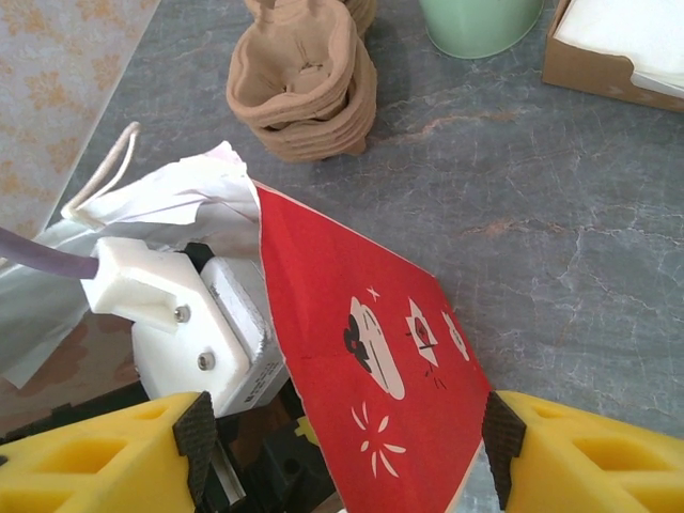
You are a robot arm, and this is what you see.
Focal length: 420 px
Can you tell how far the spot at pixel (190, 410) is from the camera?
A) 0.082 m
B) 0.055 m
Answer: A) 0.082 m
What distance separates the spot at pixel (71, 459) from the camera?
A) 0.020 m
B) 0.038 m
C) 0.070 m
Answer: C) 0.070 m
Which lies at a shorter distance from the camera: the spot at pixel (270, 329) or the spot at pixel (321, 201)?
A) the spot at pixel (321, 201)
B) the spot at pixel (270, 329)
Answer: B) the spot at pixel (270, 329)
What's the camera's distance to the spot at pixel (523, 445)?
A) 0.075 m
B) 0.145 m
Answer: A) 0.075 m
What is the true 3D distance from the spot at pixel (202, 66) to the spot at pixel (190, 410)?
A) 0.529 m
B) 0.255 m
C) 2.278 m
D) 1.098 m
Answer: A) 0.529 m
